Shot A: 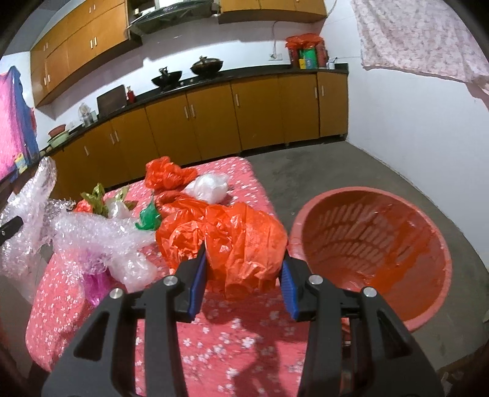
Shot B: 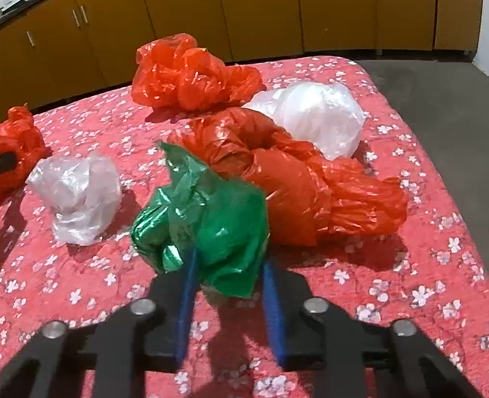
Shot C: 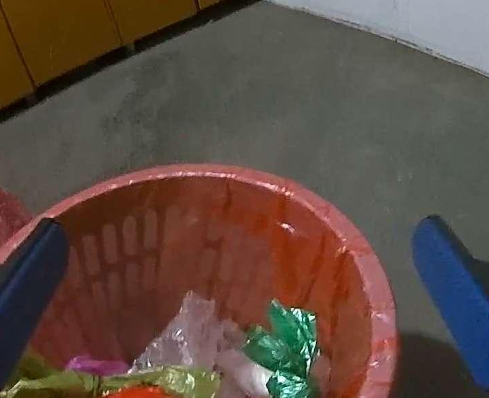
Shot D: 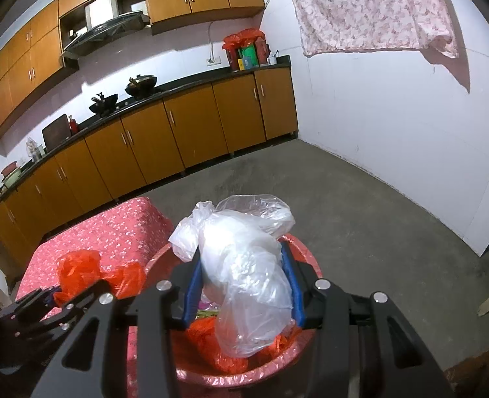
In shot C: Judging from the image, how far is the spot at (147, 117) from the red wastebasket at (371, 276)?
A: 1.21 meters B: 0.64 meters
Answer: A
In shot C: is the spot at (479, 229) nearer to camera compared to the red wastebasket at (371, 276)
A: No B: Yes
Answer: A
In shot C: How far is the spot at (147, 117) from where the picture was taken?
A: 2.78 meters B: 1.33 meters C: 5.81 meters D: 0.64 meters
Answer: B
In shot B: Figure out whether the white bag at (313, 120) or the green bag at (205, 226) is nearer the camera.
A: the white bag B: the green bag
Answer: B
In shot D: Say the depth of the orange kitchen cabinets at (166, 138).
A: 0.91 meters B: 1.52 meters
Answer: B
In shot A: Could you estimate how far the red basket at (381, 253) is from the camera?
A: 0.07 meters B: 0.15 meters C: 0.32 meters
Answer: C
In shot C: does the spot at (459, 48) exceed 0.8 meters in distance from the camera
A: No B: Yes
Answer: B
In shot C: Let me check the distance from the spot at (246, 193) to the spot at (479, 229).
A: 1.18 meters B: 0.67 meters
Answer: B
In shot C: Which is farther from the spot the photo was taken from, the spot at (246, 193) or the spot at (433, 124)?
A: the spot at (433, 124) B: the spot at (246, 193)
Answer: A
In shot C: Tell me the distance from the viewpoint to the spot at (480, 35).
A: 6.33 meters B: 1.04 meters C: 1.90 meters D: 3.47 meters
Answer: B
